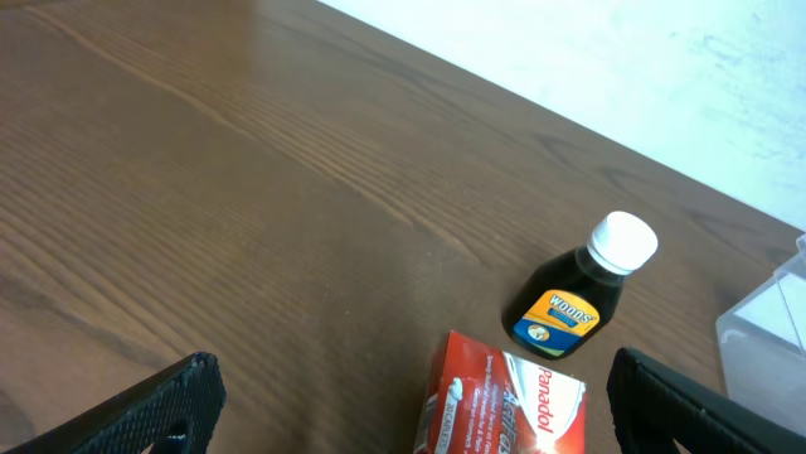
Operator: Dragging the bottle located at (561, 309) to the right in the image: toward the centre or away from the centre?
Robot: away from the centre
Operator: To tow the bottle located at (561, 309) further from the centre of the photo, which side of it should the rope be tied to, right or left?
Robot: right
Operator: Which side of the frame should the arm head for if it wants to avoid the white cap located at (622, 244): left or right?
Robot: left
